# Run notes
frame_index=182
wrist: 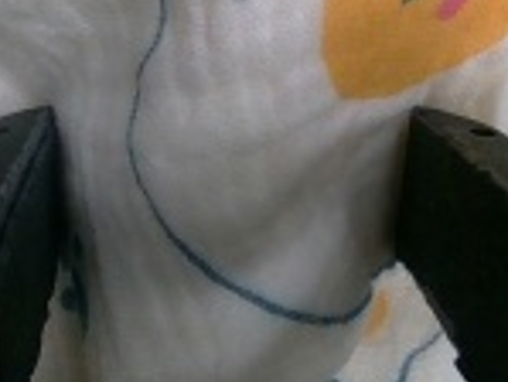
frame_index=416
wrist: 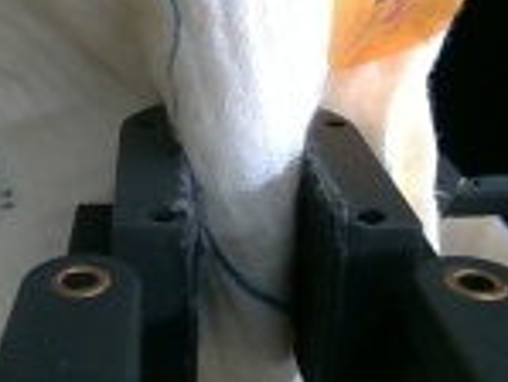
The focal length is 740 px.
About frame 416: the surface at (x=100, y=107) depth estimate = 10.9 cm
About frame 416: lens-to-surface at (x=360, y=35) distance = 10.6 cm
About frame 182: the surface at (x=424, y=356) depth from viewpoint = 10.7 cm
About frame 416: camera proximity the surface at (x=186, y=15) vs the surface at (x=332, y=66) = the surface at (x=186, y=15)
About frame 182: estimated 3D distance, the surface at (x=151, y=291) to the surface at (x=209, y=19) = 3.7 cm
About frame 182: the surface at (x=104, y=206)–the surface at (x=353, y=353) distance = 3.9 cm
